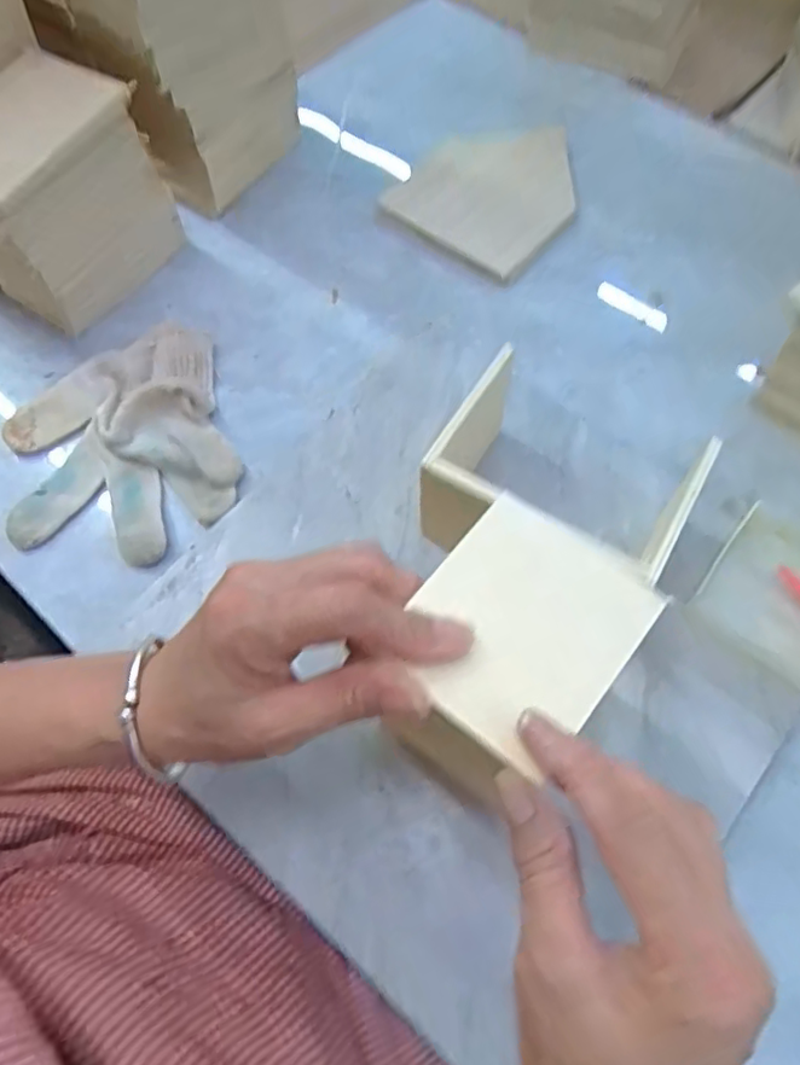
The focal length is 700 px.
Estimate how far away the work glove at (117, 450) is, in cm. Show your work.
Edge pixels: (7, 446), (233, 446)
True span ≈ 13.4 cm
Span in pixels = 233 - 7 = 226 px
Depth = focal length × true span / span in pixels = 700 × 13.4 / 226 = 41.5 cm
